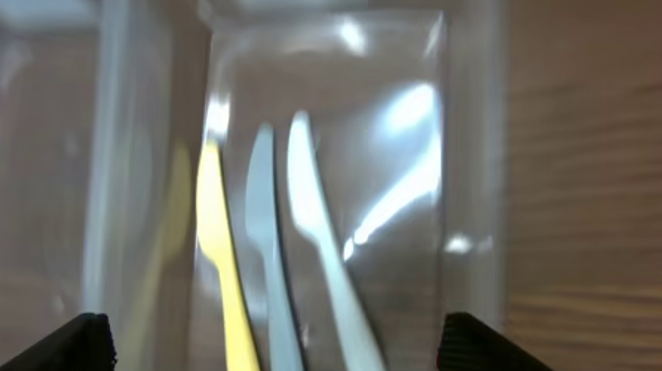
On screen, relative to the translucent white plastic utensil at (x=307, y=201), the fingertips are lower.
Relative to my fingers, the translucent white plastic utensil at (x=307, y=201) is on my right.
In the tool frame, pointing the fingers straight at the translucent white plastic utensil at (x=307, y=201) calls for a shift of 24 mm right and 85 mm down.
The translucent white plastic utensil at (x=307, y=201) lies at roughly 313 mm from the camera.
